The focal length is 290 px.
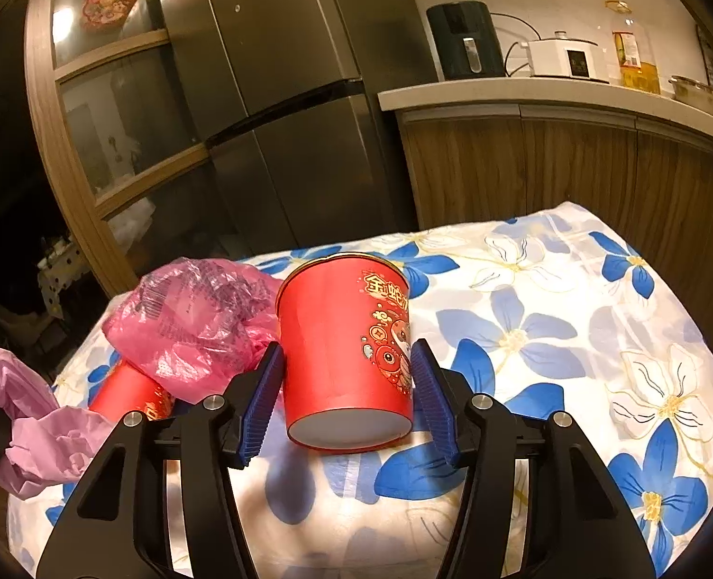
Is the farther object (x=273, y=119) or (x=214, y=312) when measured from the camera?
(x=273, y=119)

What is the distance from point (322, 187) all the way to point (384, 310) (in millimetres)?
686

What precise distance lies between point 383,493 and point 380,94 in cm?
74.8

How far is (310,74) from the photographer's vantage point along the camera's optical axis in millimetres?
524

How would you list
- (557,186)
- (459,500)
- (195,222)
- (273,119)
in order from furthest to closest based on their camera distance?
(195,222) > (273,119) > (557,186) > (459,500)

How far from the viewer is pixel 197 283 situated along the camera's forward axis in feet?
0.50

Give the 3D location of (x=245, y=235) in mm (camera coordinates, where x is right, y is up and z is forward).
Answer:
(-458, 221, 1122)

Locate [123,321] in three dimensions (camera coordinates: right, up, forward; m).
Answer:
(-0.137, -0.021, 0.129)

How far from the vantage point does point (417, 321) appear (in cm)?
19.0

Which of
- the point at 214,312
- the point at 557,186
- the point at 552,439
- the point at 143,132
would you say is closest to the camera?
the point at 552,439

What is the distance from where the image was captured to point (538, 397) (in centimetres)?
12.2

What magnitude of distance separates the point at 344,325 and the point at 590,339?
0.17 m

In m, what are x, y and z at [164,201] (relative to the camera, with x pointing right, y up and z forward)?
(-0.756, 0.340, 0.918)

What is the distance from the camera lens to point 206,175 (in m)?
1.04

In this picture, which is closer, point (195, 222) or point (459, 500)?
point (459, 500)

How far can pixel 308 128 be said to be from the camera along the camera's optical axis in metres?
0.63

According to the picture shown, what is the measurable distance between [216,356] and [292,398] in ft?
0.22

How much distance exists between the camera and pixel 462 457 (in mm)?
64

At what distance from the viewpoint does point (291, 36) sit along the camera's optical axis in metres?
0.47

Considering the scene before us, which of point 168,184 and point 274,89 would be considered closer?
point 274,89

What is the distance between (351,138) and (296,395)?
2.056 ft

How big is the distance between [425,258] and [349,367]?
0.18 m

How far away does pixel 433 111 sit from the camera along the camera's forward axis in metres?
0.58
